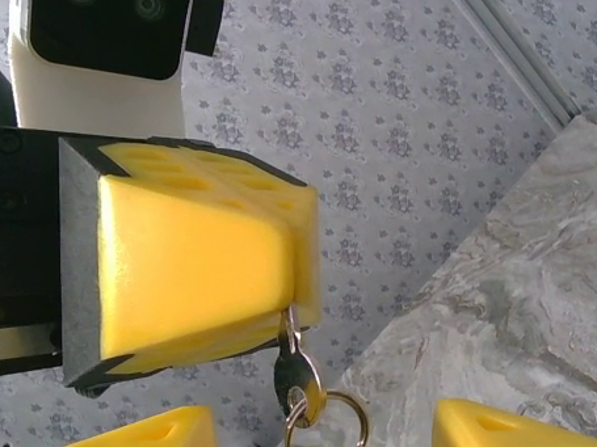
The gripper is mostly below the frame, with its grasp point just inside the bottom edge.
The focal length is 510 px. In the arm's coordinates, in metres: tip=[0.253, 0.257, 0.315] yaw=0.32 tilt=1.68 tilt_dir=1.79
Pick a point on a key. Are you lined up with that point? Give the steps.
Key: at (293, 374)
Where the gripper would land if lowered straight down: (323, 426)
Error right in the picture ≈ 0.002 m
Error up in the picture ≈ 0.003 m
Picture right, in the arm's axes = (cos(yaw), sin(yaw)) = (cos(0.32), sin(0.32)) = (0.949, 0.315)
Picture up, in the arm's axes = (-sin(yaw), cos(yaw)) = (-0.315, 0.949)
Move = error right * picture right + error up * picture up = 0.002 * (0.949, 0.315) + 0.003 * (-0.315, 0.949) = (0.001, 0.003) m
Goal = tip + move = (0.253, 0.257) + (0.001, 0.003) = (0.254, 0.260) m
Length of the move = sqrt(0.001^2 + 0.003^2) = 0.003 m
Lined up (within 0.02 m)? 0.003 < 0.02, so yes
